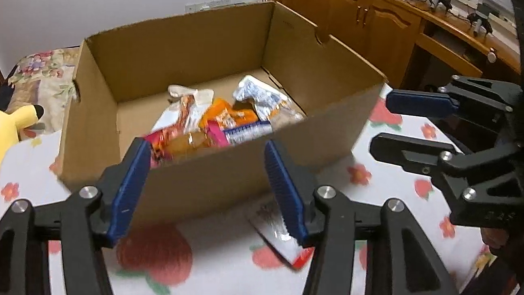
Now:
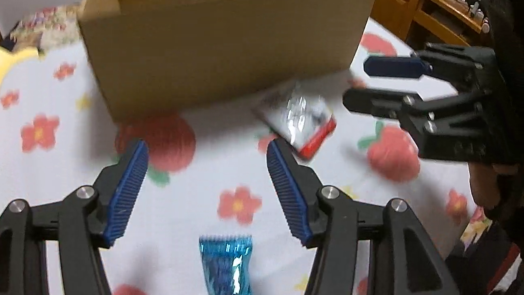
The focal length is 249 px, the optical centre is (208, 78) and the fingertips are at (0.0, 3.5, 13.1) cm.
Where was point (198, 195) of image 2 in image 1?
out of view
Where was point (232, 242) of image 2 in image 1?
out of view
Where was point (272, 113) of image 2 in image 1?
[266, 227]
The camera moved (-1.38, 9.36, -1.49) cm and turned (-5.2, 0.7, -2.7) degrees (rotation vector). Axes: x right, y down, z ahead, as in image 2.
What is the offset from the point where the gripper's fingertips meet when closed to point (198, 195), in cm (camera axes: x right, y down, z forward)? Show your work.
Match in image 1: out of view, so can't triangulate
Depth: about 18.6 cm
Right of the camera: about -0.8 cm
Down from the camera: about 9.4 cm
Offset = (right, down, depth) - fingertips = (-0.8, 9.4, 18.6) - (0.0, 3.5, 13.1) = (-0.8, 5.9, 5.5) cm
Between the fingers? no
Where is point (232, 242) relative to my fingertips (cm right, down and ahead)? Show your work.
Match in image 1: out of view, so can't triangulate
Depth: about 14.6 cm
Right of the camera: about 1.7 cm
Down from the camera: about 11.4 cm
Offset = (right, down, depth) - fingertips = (1.7, 11.4, 14.6) - (0.0, 3.5, 13.1) = (1.7, 7.9, 1.5) cm
Between the fingers? no
